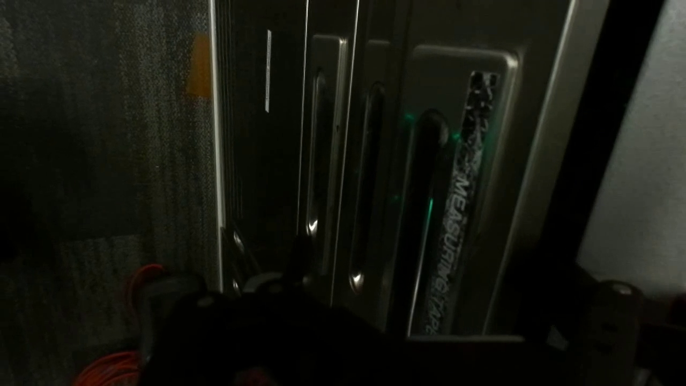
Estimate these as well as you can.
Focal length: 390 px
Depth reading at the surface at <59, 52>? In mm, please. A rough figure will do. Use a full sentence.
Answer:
The picture puts the surface at <59, 52> at a depth of 789 mm.
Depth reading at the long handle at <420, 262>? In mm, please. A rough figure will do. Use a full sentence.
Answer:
The picture puts the long handle at <420, 262> at a depth of 173 mm.
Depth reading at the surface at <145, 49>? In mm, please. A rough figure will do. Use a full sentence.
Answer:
The picture puts the surface at <145, 49> at a depth of 856 mm.
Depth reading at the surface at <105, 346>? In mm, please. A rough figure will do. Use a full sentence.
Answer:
The picture puts the surface at <105, 346> at a depth of 1037 mm.
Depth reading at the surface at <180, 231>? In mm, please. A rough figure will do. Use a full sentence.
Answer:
The picture puts the surface at <180, 231> at a depth of 1026 mm.
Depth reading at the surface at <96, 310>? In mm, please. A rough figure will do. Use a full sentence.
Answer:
The picture puts the surface at <96, 310> at a depth of 991 mm.
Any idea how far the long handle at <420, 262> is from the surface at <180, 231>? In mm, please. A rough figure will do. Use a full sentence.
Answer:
The actual distance between the long handle at <420, 262> and the surface at <180, 231> is close to 971 mm.
